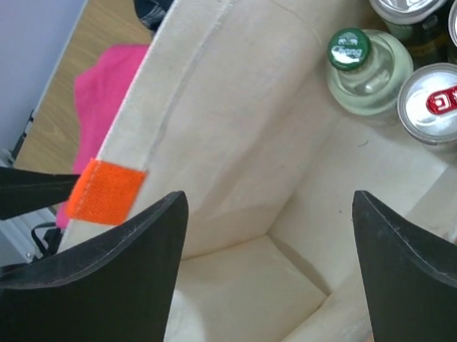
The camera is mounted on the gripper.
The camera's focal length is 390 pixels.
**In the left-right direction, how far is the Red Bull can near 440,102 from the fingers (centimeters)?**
right: 11 cm

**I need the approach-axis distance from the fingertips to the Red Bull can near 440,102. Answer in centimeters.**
approx. 10 cm

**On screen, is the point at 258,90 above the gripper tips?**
yes

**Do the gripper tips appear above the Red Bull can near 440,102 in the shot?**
no

